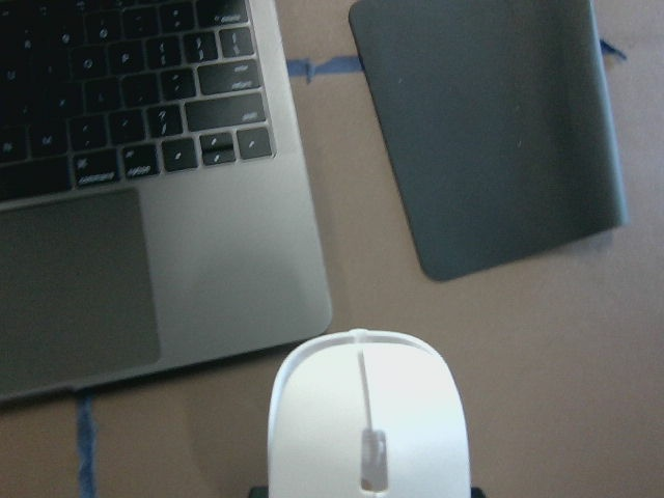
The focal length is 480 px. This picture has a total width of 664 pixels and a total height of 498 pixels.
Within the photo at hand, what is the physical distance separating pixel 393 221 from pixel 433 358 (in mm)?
114

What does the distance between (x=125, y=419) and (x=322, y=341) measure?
0.13 metres

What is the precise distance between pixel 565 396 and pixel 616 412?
30 mm

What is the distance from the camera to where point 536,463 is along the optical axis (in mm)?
249

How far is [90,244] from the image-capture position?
0.781 feet

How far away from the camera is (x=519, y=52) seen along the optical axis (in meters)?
0.28

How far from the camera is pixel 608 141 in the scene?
0.890 feet

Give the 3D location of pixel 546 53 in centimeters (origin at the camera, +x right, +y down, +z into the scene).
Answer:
(12.3, -11.4, 27.8)

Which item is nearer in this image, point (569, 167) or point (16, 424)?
point (16, 424)

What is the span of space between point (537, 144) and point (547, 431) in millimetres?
157

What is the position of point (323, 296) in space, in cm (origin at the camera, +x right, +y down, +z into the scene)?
(-0.5, 2.3, 24.5)

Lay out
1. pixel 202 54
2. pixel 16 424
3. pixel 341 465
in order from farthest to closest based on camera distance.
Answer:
pixel 202 54, pixel 16 424, pixel 341 465

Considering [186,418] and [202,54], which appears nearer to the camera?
[186,418]

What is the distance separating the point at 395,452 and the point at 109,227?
0.18 meters

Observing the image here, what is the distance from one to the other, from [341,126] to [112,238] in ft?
0.44

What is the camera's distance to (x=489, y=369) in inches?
10.01

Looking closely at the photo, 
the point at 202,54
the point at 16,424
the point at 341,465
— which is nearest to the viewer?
the point at 341,465

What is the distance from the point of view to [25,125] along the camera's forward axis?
24.3 cm

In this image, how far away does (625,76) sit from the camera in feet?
0.95

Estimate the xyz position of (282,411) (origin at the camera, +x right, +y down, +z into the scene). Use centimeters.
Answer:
(-1.6, 5.0, 15.1)

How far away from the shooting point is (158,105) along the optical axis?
0.25m

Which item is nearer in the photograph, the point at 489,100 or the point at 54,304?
the point at 54,304

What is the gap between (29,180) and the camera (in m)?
0.24
